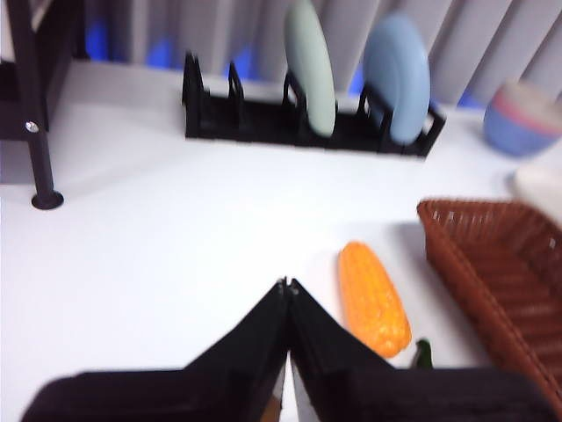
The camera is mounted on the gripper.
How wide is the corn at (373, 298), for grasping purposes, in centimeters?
5.6 cm
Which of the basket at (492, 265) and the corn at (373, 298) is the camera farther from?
The basket
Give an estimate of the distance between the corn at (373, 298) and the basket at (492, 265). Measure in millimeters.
213 mm
